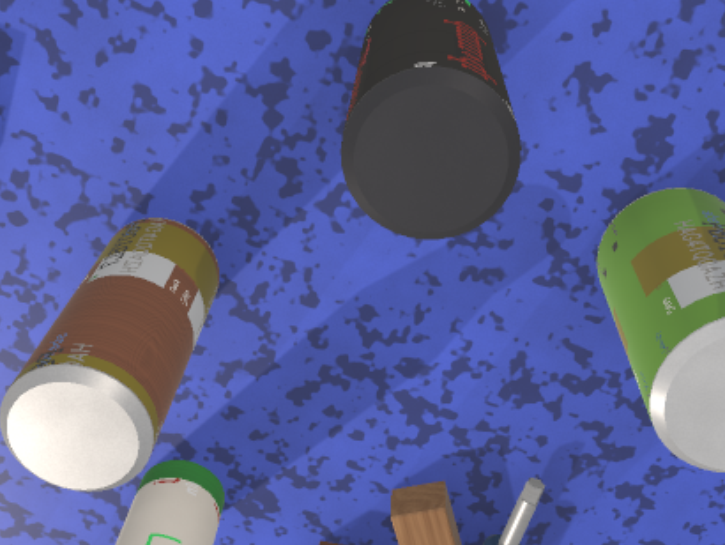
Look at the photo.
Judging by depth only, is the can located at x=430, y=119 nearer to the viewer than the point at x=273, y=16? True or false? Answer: True
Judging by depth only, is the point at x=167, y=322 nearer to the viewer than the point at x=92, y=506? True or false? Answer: True
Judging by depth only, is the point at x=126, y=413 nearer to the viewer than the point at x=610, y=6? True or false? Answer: True
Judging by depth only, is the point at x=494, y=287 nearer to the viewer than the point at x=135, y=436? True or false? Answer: False
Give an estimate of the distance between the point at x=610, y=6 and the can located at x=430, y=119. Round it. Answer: 15 centimeters
